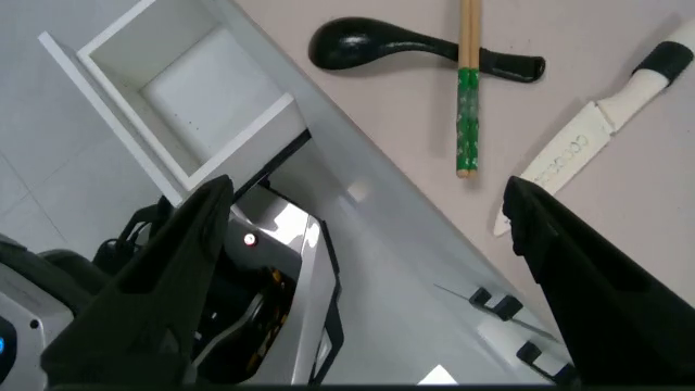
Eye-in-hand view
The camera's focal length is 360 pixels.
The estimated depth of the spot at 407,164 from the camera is 0.25 m.
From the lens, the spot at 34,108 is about 1.15 m away.
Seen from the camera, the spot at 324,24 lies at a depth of 0.26 m.
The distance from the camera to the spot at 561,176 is 0.24 m.
